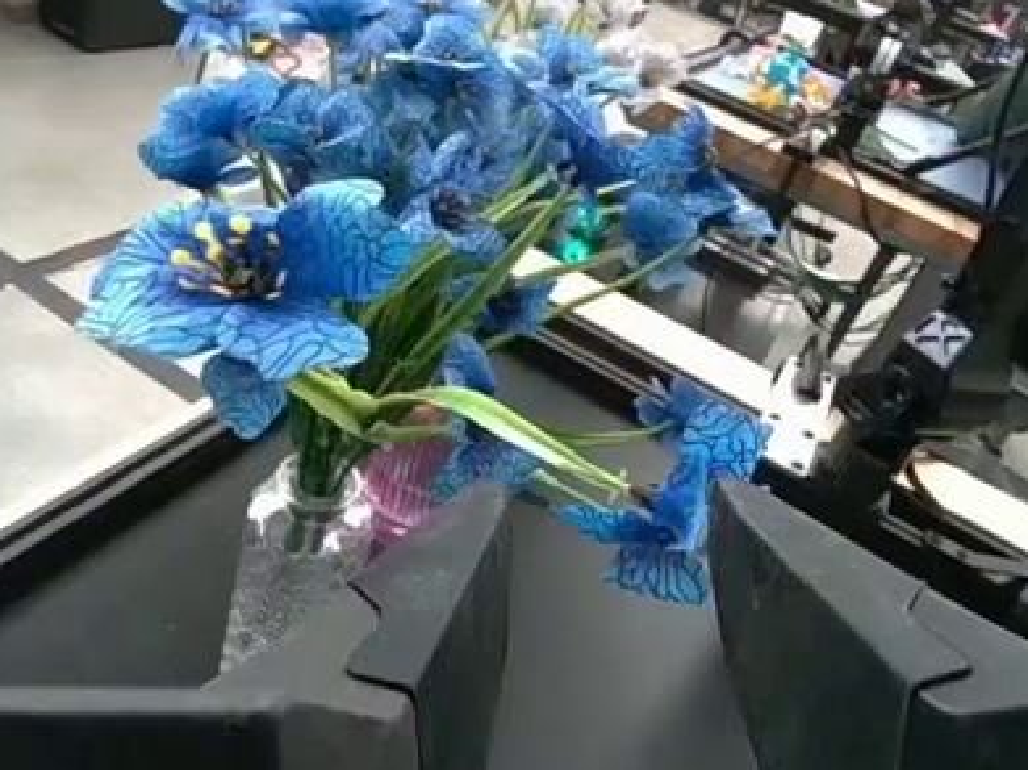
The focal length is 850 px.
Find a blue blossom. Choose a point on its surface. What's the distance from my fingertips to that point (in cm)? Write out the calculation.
Where the fingertips would meet: at (620, 523), depth ≈ 11.0 cm
Blue blossom: at (224, 277), depth ≈ 9.7 cm
Ahead = object depth - fingertip depth = 9.7 - 11.0 = -1.3 cm
Right of the fingertips ≈ -4.6 cm
Down from the fingertips ≈ -3.0 cm
Straight-line distance = √(ahead² + right² + down²) = √((-1.3)² + (-4.6)² + (-3.0)²) = 5.6 cm
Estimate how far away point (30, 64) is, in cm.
295.8
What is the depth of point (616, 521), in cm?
12.5
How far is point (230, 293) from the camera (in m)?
0.094
